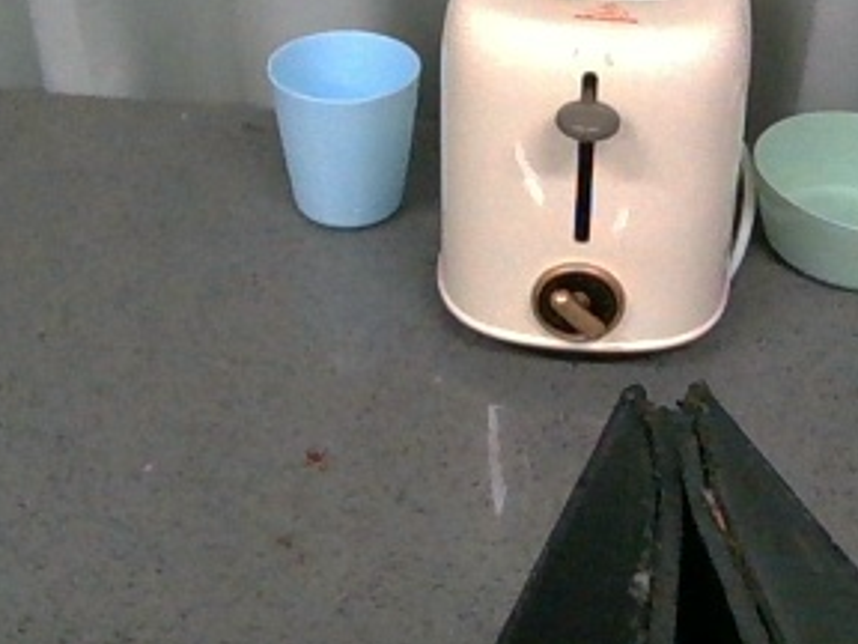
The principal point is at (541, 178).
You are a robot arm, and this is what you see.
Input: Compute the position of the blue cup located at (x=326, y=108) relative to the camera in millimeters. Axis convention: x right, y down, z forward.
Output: (-107, -35, 593)
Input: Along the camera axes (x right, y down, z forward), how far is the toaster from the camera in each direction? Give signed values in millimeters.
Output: (23, 8, 489)
